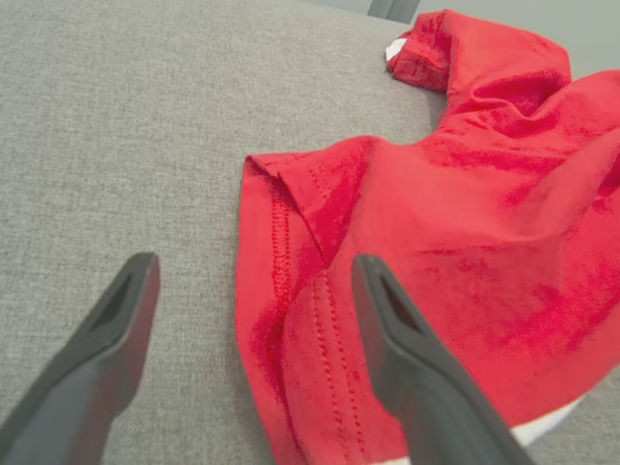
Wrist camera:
(1) Camera-to-garment at x=494, y=238 range in millimetres?
Solution: Roughly 174mm
(2) Am I right that the surface at x=605, y=2 is closer to the camera than the surface at x=506, y=304, or not?
Solution: No
(3) Which is farther from the spot the photo was taken from, the surface at x=20, y=26 or the surface at x=86, y=413?
Solution: The surface at x=20, y=26
(4) Can you estimate how far the garment at x=494, y=238 is from the surface at x=471, y=39 in millimetres?
Solution: Roughly 164mm
